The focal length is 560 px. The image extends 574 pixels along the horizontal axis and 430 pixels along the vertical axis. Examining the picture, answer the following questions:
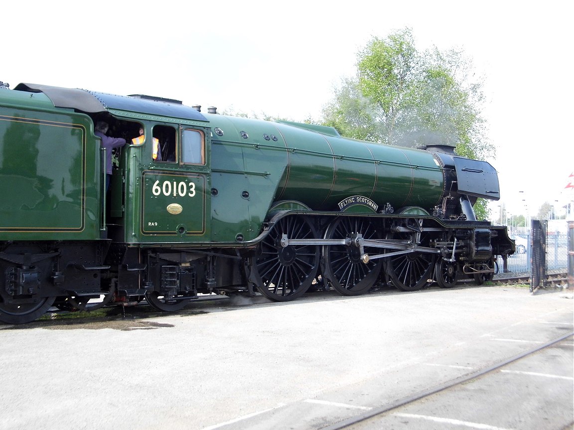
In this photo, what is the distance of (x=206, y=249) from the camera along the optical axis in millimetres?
10109

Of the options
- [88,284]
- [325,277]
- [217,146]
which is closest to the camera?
[88,284]

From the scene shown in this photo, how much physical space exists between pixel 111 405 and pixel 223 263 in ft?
19.6

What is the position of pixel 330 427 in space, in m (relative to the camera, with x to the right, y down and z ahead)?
(0.33, 1.61, 4.21)

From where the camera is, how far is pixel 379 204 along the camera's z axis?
46.5 ft

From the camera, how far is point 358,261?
1314cm

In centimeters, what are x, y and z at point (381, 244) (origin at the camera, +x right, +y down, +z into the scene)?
(222, 70, 1313)

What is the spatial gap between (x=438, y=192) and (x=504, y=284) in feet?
11.4

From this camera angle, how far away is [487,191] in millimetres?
16547

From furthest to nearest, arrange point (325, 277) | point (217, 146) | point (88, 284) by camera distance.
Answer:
point (325, 277), point (217, 146), point (88, 284)

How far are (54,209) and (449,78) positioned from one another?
29279 millimetres

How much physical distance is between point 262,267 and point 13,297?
15.8ft

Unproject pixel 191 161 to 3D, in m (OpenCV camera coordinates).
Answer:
(-1.61, -0.91, 9.44)

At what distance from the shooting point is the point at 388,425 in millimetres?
4316

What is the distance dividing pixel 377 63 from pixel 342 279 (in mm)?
23414

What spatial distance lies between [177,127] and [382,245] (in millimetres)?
5989

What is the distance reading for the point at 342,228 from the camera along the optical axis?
12883 mm

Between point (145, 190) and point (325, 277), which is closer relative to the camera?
point (145, 190)

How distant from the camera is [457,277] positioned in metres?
15.5

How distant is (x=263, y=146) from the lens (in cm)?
1108

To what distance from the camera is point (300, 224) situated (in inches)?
472

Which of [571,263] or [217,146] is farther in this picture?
[571,263]

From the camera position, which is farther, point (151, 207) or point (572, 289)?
point (572, 289)
